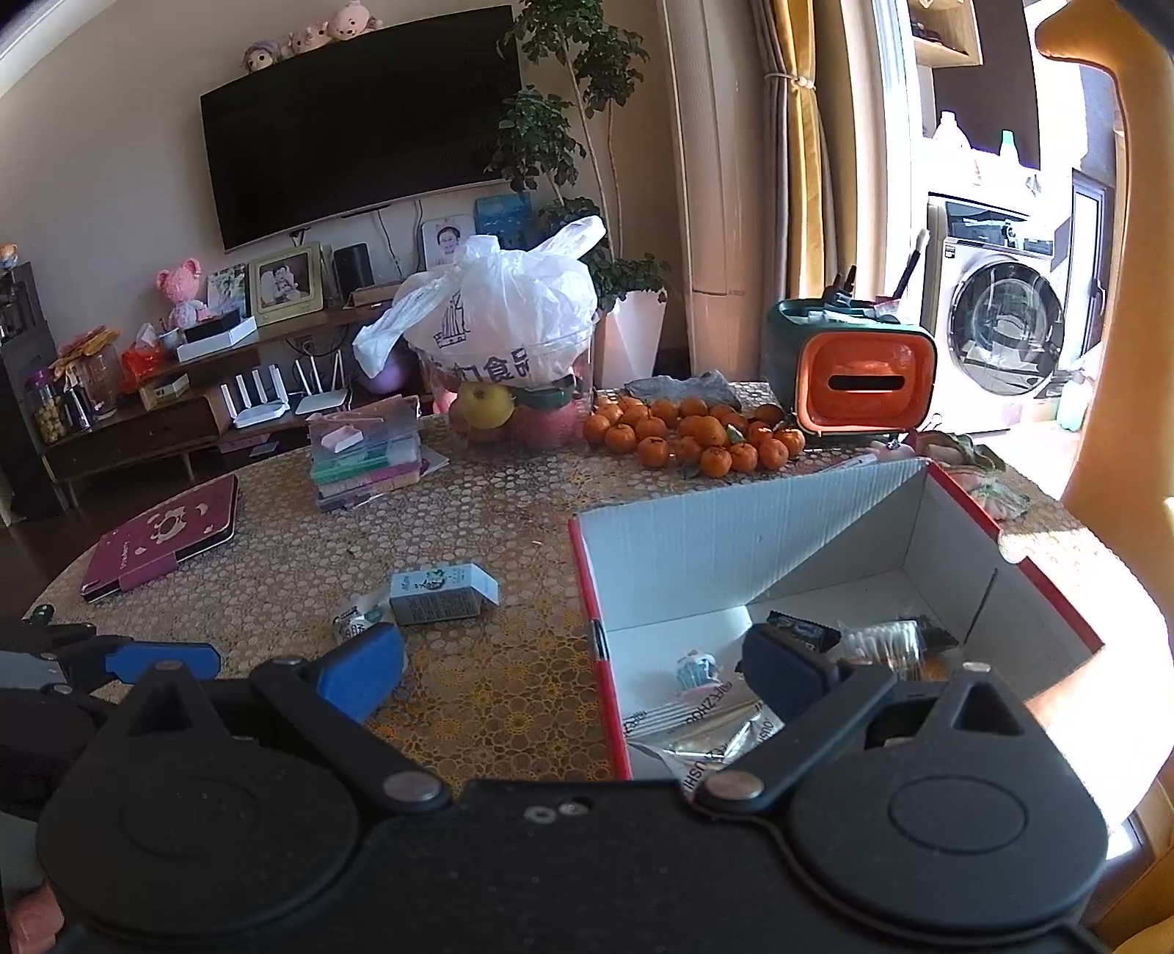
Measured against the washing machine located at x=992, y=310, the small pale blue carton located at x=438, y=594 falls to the left in the image.
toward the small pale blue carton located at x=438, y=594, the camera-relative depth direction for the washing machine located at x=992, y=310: closer
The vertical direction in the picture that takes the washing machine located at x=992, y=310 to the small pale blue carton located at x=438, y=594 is down.
